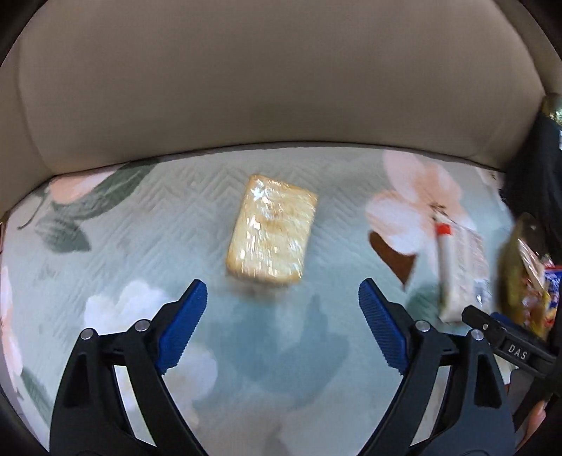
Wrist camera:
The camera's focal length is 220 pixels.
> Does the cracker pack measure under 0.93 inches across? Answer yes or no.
No
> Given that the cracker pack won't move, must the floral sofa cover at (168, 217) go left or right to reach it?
Right
